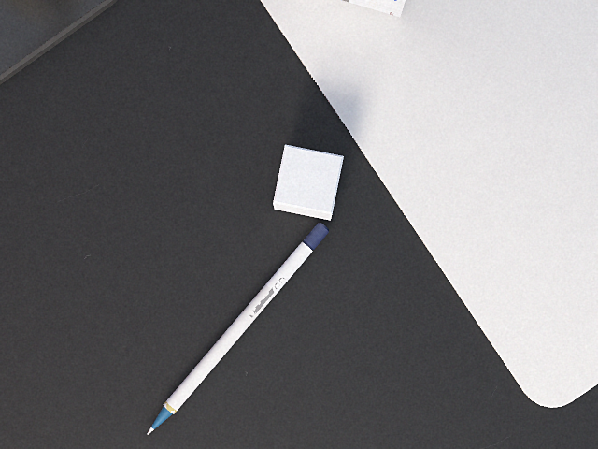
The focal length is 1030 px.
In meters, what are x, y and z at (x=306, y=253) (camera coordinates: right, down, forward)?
(0.004, 0.014, 0.502)

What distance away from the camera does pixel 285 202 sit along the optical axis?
48.2cm

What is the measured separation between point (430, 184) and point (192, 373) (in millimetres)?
149

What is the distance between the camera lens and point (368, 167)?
0.512 metres

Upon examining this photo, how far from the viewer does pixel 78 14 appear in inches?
20.16

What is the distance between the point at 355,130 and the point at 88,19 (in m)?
0.145

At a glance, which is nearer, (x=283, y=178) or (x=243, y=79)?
(x=283, y=178)

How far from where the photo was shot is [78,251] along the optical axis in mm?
509

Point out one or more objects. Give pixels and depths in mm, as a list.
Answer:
- cube [307, 182]: 483 mm

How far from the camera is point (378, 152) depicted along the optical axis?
511 millimetres

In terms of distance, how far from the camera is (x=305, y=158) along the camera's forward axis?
484 millimetres

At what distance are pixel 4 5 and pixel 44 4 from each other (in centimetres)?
2.0

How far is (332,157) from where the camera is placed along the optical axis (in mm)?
484

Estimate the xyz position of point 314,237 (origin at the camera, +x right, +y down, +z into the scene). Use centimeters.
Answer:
(0.8, 0.6, 50.2)

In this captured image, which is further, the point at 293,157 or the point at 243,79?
the point at 243,79

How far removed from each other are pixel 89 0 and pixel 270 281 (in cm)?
16.7

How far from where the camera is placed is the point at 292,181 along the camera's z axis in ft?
1.585
